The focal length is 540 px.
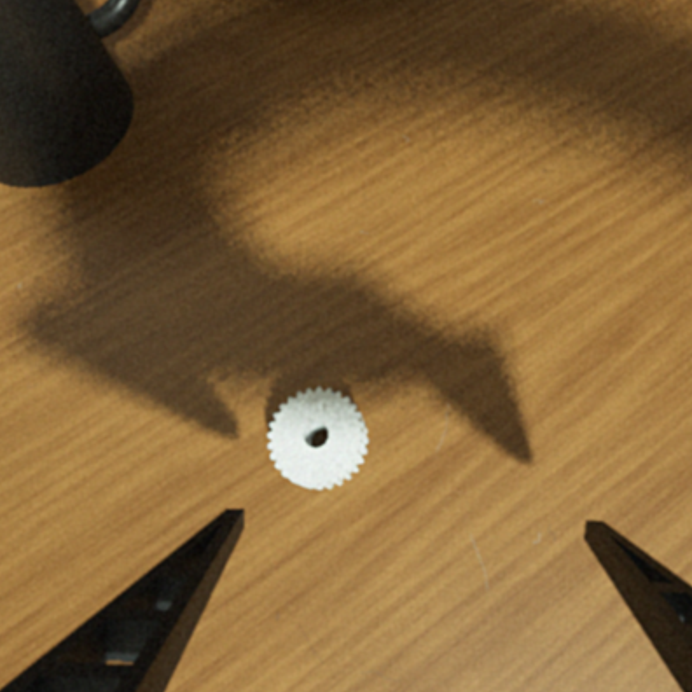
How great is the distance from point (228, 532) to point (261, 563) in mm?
47

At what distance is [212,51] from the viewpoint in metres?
0.241

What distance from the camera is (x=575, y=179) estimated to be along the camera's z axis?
0.201 metres

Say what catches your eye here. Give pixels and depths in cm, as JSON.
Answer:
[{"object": "mug", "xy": [11, 13], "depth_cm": 16.9}, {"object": "gear", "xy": [303, 429], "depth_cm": 16.9}]

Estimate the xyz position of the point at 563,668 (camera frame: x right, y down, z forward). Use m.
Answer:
(0.062, 0.091, 0.153)

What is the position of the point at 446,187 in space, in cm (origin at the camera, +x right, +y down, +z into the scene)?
(4.0, -6.2, 20.6)

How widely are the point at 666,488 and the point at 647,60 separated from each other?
0.586ft

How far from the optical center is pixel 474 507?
0.169 meters

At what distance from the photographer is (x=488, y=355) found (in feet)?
0.600

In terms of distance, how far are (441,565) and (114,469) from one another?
0.109m

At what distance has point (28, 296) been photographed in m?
0.210

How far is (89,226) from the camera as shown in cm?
21.7

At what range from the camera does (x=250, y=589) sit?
17.0 centimetres

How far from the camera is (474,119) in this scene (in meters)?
0.214
